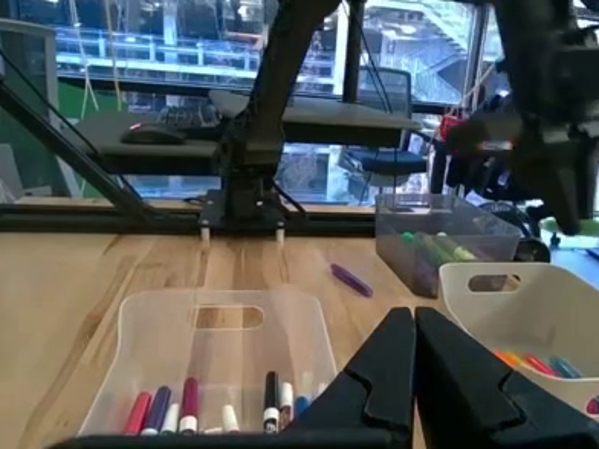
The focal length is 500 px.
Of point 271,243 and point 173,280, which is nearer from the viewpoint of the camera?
point 173,280

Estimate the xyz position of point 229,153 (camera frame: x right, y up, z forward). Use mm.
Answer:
(-97, 101, 736)

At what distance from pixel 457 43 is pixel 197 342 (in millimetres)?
3603

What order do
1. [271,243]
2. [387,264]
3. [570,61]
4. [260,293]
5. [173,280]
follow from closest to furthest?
1. [570,61]
2. [260,293]
3. [173,280]
4. [387,264]
5. [271,243]

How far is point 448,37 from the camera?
3.484 metres

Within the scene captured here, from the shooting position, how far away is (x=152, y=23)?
348.2 cm

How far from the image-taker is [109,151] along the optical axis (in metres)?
1.028

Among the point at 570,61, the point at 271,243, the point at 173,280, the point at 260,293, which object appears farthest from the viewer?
the point at 271,243

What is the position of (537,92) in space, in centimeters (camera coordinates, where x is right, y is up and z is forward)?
(16.7, 9.3, 33.1)

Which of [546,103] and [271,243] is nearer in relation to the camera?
[546,103]

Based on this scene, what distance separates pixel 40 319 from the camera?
0.498 m

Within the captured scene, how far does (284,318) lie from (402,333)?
317mm

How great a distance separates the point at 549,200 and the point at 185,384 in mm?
310

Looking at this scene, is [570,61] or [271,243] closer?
[570,61]

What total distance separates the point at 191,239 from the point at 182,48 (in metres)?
3.102

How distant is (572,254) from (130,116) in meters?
3.111

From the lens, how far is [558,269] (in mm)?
454

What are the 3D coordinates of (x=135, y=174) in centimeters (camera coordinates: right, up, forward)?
(-32.5, 9.9, 105.4)

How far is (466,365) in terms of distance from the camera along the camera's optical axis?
0.237ft

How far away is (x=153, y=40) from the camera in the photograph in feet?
11.522

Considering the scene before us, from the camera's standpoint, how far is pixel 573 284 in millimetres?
437

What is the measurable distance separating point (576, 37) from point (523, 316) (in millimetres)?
272

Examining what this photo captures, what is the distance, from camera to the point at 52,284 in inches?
22.49
